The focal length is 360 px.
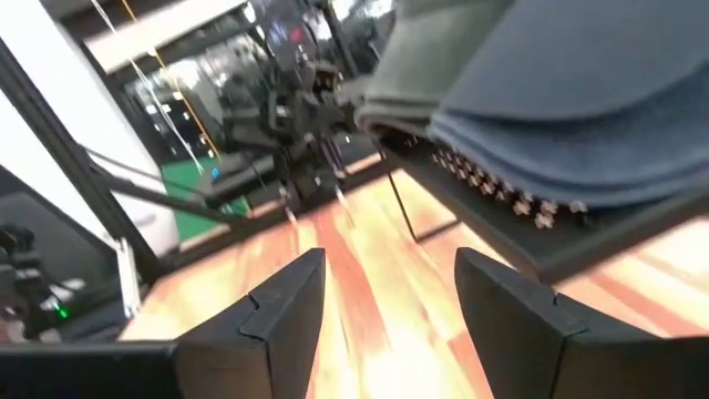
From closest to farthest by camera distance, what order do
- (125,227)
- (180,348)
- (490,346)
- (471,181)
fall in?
(180,348)
(490,346)
(471,181)
(125,227)

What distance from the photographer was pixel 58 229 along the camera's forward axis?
1767 mm

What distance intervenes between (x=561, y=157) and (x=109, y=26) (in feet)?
10.79

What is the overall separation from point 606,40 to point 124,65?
3431 millimetres

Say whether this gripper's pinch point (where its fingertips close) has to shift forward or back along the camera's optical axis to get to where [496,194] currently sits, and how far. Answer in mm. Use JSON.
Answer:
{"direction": "forward", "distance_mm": 70}

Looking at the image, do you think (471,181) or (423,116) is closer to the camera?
(471,181)

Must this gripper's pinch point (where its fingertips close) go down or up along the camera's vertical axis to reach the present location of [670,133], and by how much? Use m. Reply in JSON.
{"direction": "up", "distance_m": 0.041}

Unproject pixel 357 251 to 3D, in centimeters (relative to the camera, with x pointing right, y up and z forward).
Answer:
(-0.6, -7.2, 51.4)

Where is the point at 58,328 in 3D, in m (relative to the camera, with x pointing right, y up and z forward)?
(-0.623, -0.262, 0.728)

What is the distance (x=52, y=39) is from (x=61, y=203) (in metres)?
1.34

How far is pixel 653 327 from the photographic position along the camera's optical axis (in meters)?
0.25

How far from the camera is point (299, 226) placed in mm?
689

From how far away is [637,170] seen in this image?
0.12 meters

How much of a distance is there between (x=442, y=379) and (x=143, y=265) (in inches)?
26.24

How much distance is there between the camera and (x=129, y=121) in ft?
9.67

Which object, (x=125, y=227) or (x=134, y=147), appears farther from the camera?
(x=134, y=147)

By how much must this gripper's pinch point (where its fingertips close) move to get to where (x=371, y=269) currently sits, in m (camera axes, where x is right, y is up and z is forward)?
(0.002, -0.069, 0.349)

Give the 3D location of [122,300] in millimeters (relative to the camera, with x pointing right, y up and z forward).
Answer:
(-493, -206, 733)

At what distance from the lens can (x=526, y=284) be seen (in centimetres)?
8.0

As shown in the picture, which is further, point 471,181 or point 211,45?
point 211,45

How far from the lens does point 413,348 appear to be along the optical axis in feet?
1.04

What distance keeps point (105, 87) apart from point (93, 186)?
2.75m

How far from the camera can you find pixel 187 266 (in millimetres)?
741

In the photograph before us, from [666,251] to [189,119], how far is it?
139.98 inches

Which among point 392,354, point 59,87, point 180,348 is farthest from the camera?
point 59,87

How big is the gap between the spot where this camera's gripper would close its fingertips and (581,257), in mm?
69

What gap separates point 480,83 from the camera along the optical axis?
163mm
